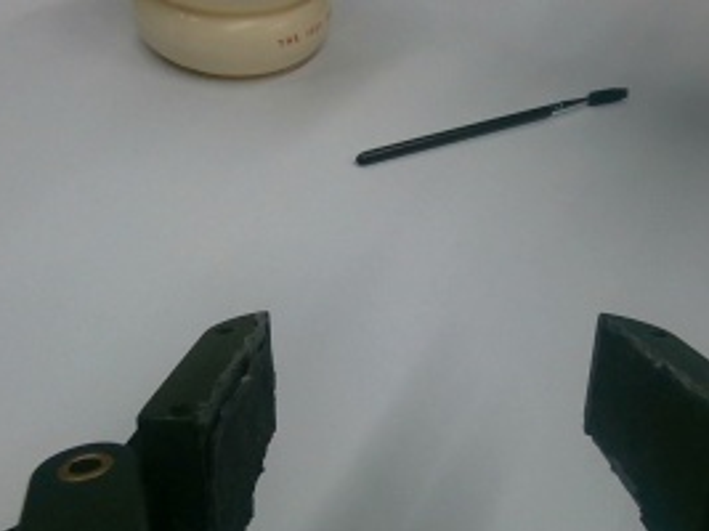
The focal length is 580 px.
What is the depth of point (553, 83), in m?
0.32
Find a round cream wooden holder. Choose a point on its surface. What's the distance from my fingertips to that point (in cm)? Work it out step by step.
Where the fingertips would meet: at (431, 357), depth ≈ 11.4 cm
Round cream wooden holder: at (232, 30), depth ≈ 27.0 cm
Ahead = object depth − fingertip depth = 27.0 − 11.4 = 15.6 cm
Right of the fingertips ≈ -8.0 cm
Down from the fingertips ≈ -14.3 cm
Total distance = √(ahead² + right² + down²) = √(15.6² + (-8.0)² + (-14.3)²) = 22.6 cm
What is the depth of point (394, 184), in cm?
25.9
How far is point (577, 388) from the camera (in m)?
0.21
